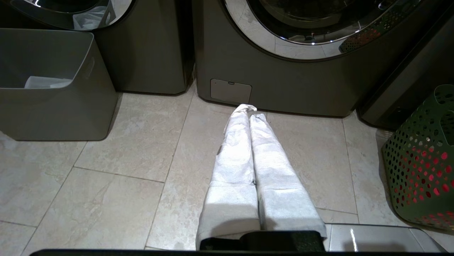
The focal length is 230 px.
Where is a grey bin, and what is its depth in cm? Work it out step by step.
Position in the image: (65, 113)
Edge pixels: (58, 30), (58, 140)
Span in pixels = 140 - 30 = 110 px
Actual span ~ 37.1 cm
Depth = focal length * actual span / span in pixels = 230 * 37.1 / 110 = 77.6 cm
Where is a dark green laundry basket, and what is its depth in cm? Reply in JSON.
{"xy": [418, 150], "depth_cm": 69.3}
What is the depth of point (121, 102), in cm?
96.7
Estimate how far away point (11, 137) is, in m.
0.814
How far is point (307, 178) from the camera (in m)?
0.835
